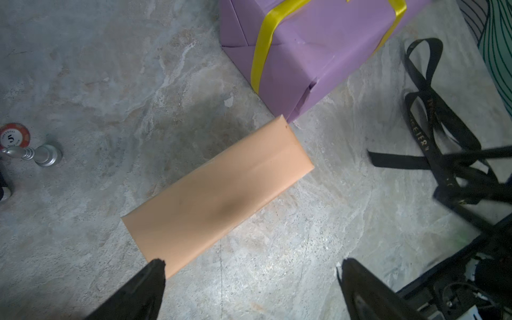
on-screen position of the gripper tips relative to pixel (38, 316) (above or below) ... above
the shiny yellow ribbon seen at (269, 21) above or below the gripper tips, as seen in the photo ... above
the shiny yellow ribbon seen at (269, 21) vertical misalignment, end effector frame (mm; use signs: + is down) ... -126
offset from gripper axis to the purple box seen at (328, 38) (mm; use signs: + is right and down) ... [78, -113]
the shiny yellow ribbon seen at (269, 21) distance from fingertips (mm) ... 205
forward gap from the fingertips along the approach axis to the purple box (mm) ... 157
